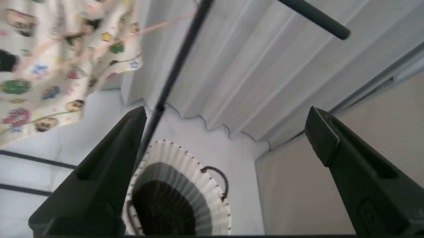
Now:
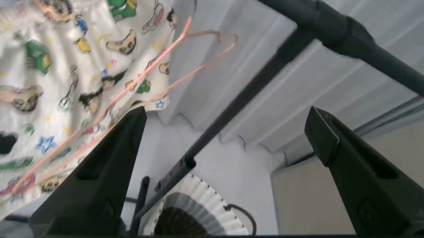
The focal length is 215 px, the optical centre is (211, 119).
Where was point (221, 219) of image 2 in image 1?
[199, 185]
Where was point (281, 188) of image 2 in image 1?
[265, 171]
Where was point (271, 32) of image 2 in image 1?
[242, 18]
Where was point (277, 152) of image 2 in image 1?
[262, 141]
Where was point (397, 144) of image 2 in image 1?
[361, 117]
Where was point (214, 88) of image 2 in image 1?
[197, 75]
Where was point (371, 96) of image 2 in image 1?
[339, 77]
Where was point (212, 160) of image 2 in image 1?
[198, 146]
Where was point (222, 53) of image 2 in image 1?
[200, 39]
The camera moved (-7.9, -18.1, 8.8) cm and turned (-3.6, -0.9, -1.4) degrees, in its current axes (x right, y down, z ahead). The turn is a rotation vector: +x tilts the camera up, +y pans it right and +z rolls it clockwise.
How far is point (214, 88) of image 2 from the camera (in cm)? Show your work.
Match in image 1: (197, 75)
Lens distortion: small
Corrected for the turn = (197, 75) rotated by (3.6, 0.9, 1.4) degrees = (201, 60)
Shift in y = 60 - 88 = -28 px
Pixels from centre = 60 - 119 = -59 px
Depth = (focal length * move down - pixels from centre * move ahead) / shift = (215 * (-18.1) - (-59) * 8.8) / (-28) = (-3891.5 - (-519.2)) / (-28) = -3372.3 / (-28) = 120.4 cm
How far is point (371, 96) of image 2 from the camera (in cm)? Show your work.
Match in image 1: (339, 77)
Lens distortion: small
Corrected for the turn = (339, 77) rotated by (3.6, 0.9, 1.4) degrees = (347, 66)
Shift in y = 66 - 96 = -30 px
Pixels from centre = 66 - 119 = -53 px
Depth = (focal length * move down - pixels from centre * move ahead) / shift = (215 * (-18.1) - (-53) * 8.8) / (-30) = (-3891.5 - (-466.4)) / (-30) = -3425.1 / (-30) = 114.2 cm
